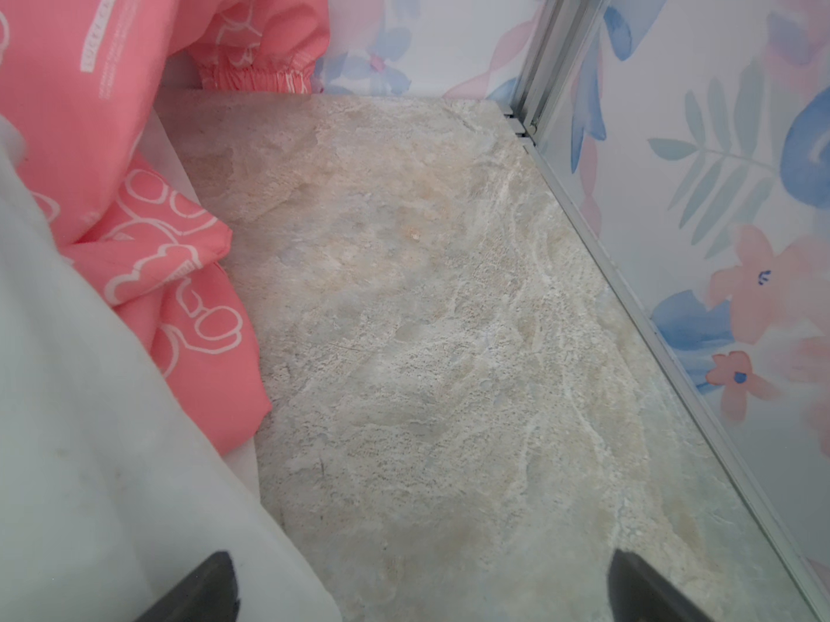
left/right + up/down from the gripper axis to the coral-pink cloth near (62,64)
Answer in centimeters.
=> 13.6 cm to the left and 11.2 cm up.
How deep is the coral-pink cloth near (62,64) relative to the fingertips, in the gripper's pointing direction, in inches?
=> 4.7 in.
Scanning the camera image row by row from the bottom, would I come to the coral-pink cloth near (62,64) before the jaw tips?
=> No.
